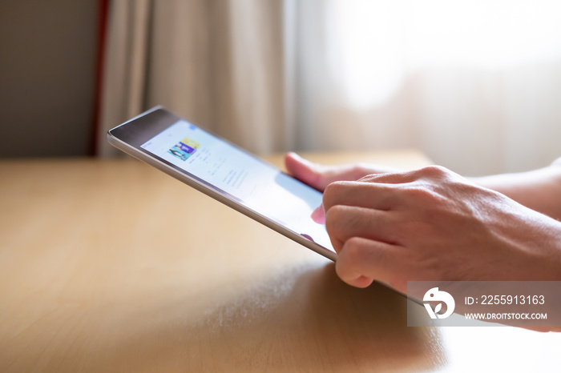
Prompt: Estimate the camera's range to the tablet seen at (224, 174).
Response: 437 mm

